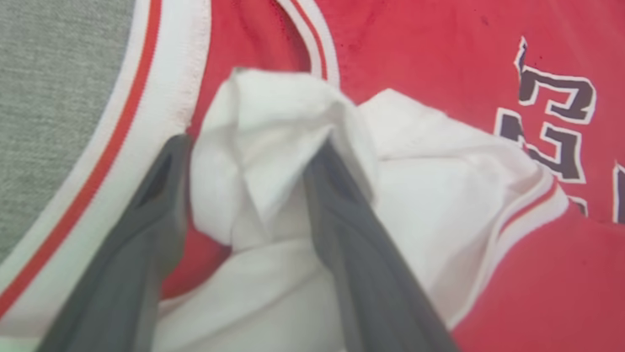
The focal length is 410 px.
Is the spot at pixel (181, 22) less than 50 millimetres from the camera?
Nope
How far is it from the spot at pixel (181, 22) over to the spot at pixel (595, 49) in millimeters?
approx 227 millimetres
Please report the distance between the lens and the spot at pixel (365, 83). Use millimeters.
146 millimetres or so.
